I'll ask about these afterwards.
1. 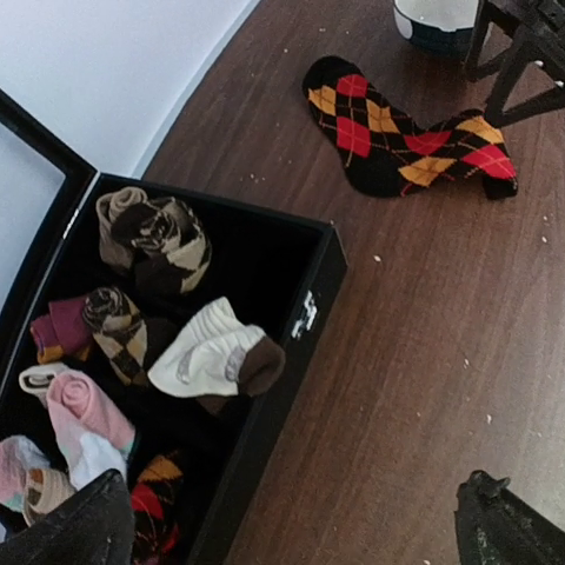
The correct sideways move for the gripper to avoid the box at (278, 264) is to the right.
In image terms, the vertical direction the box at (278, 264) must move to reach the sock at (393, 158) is up.
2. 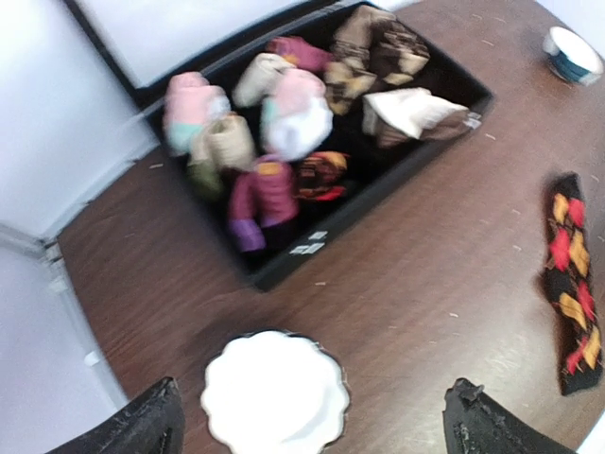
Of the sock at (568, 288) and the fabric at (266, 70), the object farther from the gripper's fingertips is the sock.
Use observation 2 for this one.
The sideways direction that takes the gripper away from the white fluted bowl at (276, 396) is right.
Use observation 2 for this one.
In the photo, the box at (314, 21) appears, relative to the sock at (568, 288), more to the left.
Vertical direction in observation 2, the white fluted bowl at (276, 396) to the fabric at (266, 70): up.
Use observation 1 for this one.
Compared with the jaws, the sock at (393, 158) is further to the right in the image.
